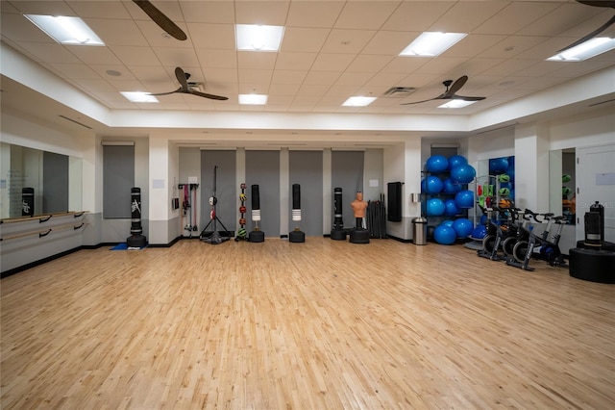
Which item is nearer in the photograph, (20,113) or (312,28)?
(312,28)

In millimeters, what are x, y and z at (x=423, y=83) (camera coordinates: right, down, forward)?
(2023, -2123, 5574)

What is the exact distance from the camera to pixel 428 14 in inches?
135

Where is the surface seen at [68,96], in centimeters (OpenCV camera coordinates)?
(-405, -183, 541)

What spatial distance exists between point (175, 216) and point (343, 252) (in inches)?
183

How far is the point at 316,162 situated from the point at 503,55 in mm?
5874

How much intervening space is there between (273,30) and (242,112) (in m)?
3.70

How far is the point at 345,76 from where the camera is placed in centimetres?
524

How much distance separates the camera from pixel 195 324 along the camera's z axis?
3.25m

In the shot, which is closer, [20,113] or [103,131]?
[20,113]

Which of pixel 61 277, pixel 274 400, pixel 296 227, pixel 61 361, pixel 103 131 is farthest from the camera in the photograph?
pixel 296 227

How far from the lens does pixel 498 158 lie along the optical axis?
27.3 feet

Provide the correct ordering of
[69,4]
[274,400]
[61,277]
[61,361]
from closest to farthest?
[274,400]
[61,361]
[69,4]
[61,277]

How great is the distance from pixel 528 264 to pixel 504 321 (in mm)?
3161

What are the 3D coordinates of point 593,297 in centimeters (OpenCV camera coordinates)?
(367, 119, 410)

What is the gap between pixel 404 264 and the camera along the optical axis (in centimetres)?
613

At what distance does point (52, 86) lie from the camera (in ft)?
16.3

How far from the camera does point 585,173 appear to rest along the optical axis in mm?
6133

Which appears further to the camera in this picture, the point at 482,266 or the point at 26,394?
the point at 482,266

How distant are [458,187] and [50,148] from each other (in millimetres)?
9631

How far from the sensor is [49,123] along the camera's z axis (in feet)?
21.0

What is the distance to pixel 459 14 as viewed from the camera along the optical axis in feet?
11.3

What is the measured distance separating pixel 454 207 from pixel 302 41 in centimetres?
648
